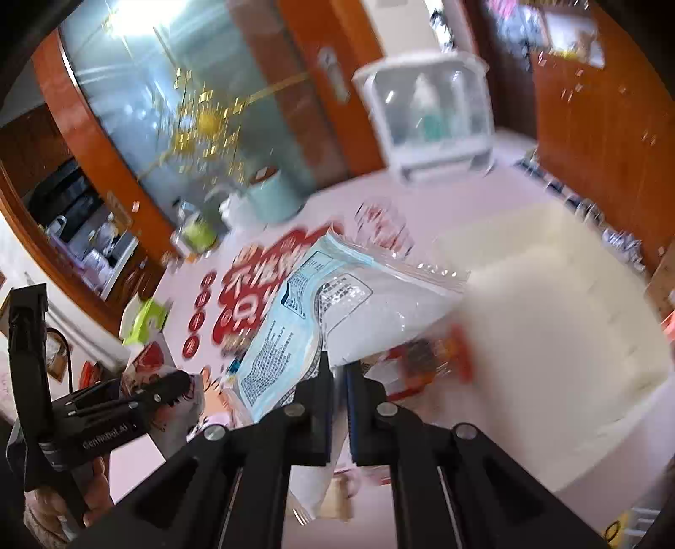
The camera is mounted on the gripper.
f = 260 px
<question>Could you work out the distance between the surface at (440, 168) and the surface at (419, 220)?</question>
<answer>Around 14.7 cm.</answer>
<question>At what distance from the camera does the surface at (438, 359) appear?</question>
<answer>Around 26.4 cm.</answer>
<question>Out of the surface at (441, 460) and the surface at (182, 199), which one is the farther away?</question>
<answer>The surface at (182, 199).</answer>
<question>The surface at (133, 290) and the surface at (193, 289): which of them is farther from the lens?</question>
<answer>The surface at (133, 290).</answer>
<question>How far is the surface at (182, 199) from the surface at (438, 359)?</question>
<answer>Around 80.5 cm.</answer>
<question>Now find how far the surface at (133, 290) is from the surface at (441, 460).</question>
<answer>Around 178.3 cm.</answer>
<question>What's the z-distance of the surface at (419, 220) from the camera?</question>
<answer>Around 46.6 cm.</answer>
